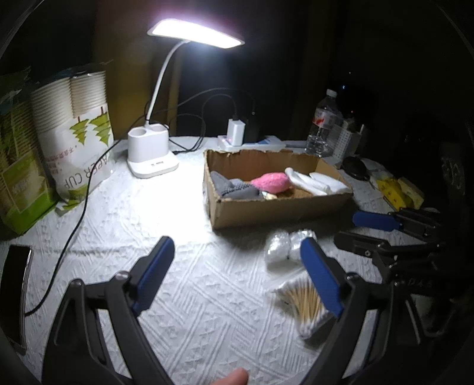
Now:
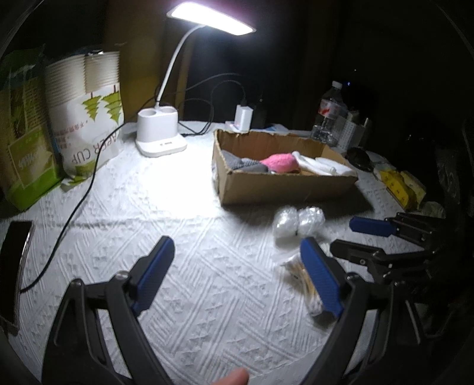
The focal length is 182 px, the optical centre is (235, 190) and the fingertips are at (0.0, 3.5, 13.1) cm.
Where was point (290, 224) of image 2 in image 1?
[281, 249]
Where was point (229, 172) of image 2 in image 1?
[218, 200]
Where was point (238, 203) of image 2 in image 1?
[229, 226]
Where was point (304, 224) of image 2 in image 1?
[295, 248]
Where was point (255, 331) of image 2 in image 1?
[246, 354]
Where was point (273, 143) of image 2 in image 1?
[266, 160]
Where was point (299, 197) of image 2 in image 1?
[292, 217]
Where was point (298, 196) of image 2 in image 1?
[291, 217]
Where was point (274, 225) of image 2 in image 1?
[265, 250]
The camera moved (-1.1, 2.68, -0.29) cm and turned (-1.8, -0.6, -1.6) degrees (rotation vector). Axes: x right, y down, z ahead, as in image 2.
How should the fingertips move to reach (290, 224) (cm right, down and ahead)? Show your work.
In image 1: (281, 249)
Lens distortion: too large to triangulate
Estimated depth ~ 21.9 cm
Right of the camera ~ 6.9 cm
Down from the camera ~ 4.2 cm
From the fingertips = (right, down, depth) - fingertips = (6.9, 4.2, 21.9) - (0.0, 3.5, 13.1) = (6.9, 0.7, 8.8) cm
If I closed now, would that point be between the fingertips? no
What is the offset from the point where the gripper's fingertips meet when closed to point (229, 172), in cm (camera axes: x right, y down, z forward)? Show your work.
In image 1: (218, 200)
Lens distortion: small
With the camera's turn undone = (218, 200) rotated by (1.8, 0.6, 1.6) degrees = (220, 194)
Disparity in y = 194 - 172 = 22 px
Pixels from centre = 194 - 190 = 4 px
Depth = (focal length * move down - pixels from centre * move ahead) / disparity = (182 * 2.68 - 4 * (-0.29)) / 22 = (487.76 - (-1.16)) / 22 = 488.92 / 22 = 22.2 cm
Right of the camera = (x - centre x) * depth / focal length = (229 - 235) * 22.2 / 182 = -0.7 cm
Down from the camera = (y - centre y) * depth / focal length = (172 - 190) * 22.2 / 182 = -2.2 cm
From the fingertips = (right, down, depth) - fingertips = (-0.7, -2.2, 22.2) - (0.0, 3.5, 13.1) = (-0.7, -5.7, 9.1) cm
If I closed now, would that point be between the fingertips? no
